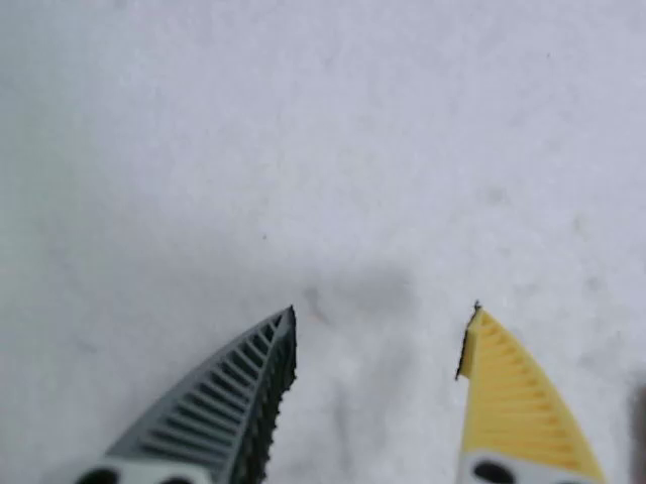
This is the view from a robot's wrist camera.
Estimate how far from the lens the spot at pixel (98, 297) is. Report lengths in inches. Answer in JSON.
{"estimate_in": 5.6}

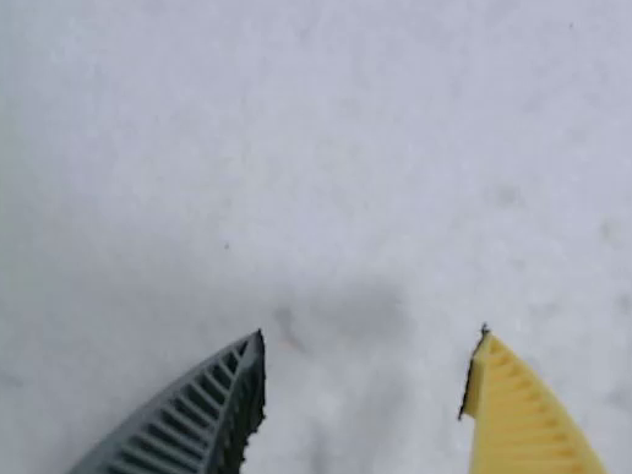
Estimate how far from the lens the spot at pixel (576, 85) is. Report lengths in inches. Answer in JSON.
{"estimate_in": 5.9}

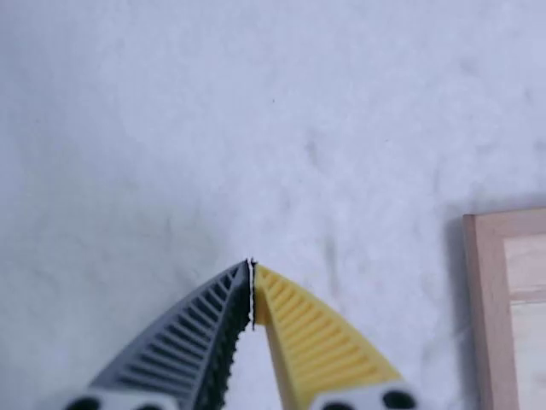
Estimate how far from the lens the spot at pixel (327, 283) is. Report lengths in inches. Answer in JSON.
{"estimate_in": 6.0}

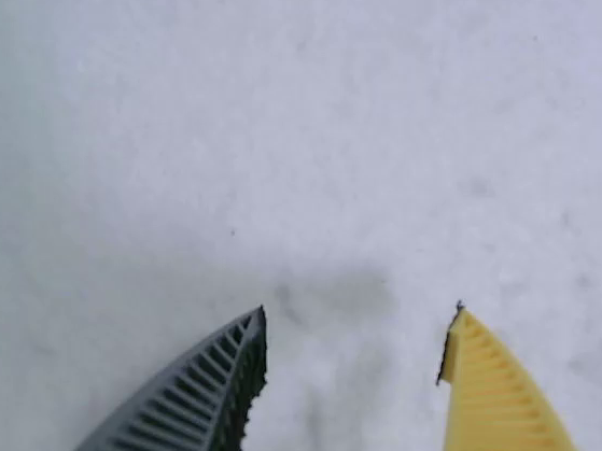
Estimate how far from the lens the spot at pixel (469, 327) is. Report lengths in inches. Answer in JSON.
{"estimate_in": 4.7}

